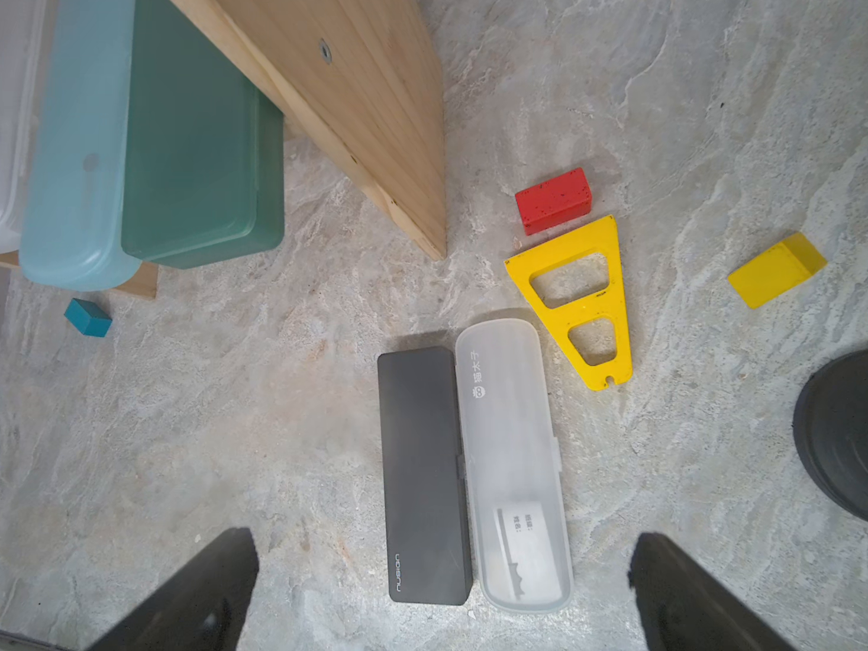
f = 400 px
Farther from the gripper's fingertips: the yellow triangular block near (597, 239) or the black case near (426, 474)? the yellow triangular block
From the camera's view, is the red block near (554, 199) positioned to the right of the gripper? yes
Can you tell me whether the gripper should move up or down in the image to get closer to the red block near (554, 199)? up
